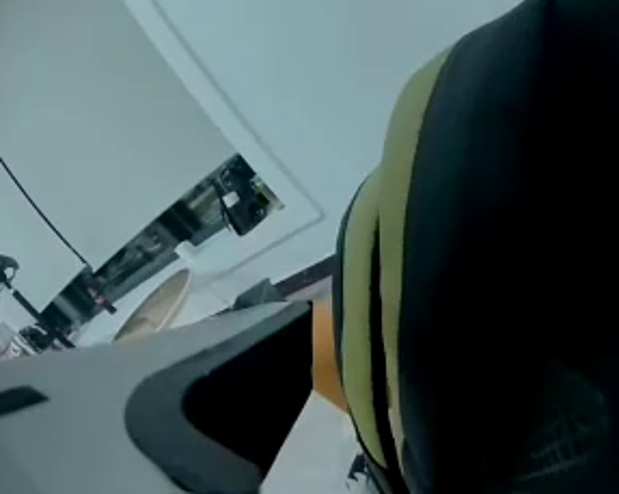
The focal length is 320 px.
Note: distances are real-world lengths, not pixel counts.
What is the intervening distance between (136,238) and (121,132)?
62.2 centimetres

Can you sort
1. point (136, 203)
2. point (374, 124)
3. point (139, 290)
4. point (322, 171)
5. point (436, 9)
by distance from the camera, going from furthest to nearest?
point (139, 290) > point (136, 203) > point (322, 171) > point (374, 124) > point (436, 9)

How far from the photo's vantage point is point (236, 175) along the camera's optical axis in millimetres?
1322

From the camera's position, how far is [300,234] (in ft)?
4.30

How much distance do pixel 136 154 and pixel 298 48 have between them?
3.099 ft

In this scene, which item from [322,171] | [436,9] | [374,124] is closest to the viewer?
[436,9]

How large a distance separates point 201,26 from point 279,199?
2.120 feet

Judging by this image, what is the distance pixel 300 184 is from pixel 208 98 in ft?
1.43

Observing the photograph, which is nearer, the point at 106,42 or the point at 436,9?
the point at 436,9

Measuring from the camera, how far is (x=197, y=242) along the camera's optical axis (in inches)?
69.67

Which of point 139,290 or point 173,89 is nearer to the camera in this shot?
point 173,89

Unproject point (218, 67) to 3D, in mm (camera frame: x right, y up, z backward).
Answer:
(-317, 551, -959)

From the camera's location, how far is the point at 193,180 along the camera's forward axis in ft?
4.72

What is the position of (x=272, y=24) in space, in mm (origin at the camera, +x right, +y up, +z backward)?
(-141, 640, -835)

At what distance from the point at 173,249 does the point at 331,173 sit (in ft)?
3.72

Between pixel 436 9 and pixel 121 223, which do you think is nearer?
pixel 436 9

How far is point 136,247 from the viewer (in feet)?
6.42

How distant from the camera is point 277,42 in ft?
2.84

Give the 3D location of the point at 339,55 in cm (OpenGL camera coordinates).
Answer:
(6.8, 55.8, -84.9)

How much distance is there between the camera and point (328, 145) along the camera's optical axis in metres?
1.05

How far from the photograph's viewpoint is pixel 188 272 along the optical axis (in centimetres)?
132.4

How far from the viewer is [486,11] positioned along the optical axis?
654 mm

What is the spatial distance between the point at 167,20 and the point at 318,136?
25.03 inches
